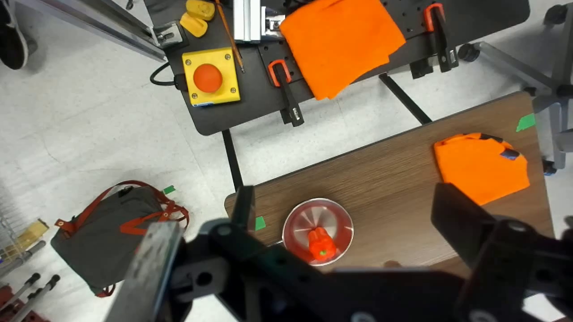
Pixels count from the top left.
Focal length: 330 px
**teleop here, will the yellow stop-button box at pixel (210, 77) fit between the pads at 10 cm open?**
Yes

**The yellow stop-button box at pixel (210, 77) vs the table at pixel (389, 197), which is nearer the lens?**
The yellow stop-button box

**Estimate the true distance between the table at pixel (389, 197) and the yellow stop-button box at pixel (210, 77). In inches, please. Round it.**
17 in

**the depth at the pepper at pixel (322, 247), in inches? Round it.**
24 in

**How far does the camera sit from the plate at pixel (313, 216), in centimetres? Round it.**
65 cm

